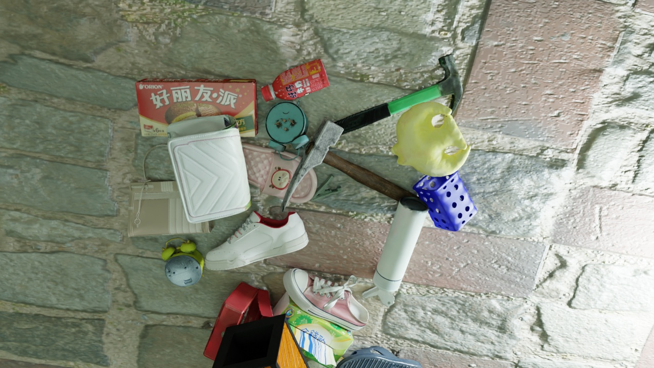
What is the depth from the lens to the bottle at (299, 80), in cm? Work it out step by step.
Edges: (262, 94), (325, 71)
Real size across the view: about 13.9 cm
Size in the image = sqrt((325 - 262)^2 + (94 - 71)^2) = 67 px
Focal length: about 470 px
Depth = focal length * real size / size in the image = 470 * 13.9 / 67 = 97.5 cm
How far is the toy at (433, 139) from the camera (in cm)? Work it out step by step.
Edges: (391, 148), (470, 148)
Real size across the view: about 16.7 cm
Size in the image = 470 - 391 = 79 px
Depth = focal length * real size / size in the image = 470 * 16.7 / 79 = 99.4 cm
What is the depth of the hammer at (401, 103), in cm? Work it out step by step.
Edges: (342, 133), (455, 64)
Real size across the view: about 28.5 cm
Size in the image = sqrt((455 - 342)^2 + (133 - 64)^2) = 132 px
Depth = focal length * real size / size in the image = 470 * 28.5 / 132 = 101.5 cm
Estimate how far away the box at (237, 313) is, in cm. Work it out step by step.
Edges: (203, 353), (270, 302)
Real size across the view: about 19.7 cm
Size in the image = sqrt((270 - 203)^2 + (353 - 302)^2) = 84 px
Depth = focal length * real size / size in the image = 470 * 19.7 / 84 = 110.2 cm
